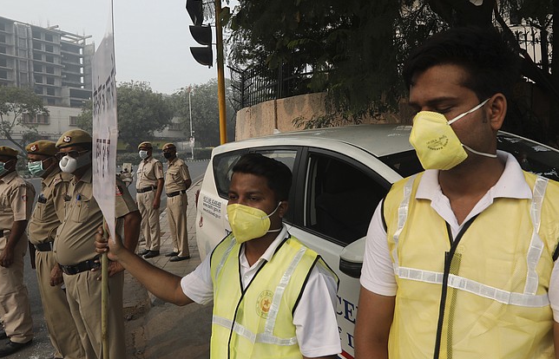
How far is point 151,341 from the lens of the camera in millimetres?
4265

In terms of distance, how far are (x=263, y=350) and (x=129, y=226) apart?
192cm

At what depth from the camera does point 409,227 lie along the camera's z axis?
117 cm

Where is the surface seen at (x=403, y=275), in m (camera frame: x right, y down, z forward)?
(0.31, 0.24, 1.15)

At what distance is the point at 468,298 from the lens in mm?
1048

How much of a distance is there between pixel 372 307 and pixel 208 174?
3.25 m

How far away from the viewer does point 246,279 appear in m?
1.63

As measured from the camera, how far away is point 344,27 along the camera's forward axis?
4.83 m

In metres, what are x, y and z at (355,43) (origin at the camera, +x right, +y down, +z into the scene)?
(0.68, -1.22, 4.16)

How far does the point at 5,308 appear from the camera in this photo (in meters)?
4.44

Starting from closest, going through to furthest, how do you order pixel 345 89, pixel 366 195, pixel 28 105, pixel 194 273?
1. pixel 194 273
2. pixel 366 195
3. pixel 345 89
4. pixel 28 105

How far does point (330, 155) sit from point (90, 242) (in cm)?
175

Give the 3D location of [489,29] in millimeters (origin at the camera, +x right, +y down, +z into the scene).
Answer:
(526, -376, 1149)

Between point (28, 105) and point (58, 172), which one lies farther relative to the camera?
point (28, 105)

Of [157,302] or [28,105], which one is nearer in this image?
[157,302]

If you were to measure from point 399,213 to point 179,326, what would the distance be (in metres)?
3.78

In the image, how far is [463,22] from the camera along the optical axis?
13.7 ft

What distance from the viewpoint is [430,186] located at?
1.21m

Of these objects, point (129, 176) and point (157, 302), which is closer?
point (157, 302)

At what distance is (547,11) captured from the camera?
425 centimetres

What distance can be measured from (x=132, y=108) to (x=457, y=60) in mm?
64870

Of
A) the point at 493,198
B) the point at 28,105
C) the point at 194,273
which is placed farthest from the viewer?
the point at 28,105

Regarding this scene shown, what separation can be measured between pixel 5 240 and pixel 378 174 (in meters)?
3.86
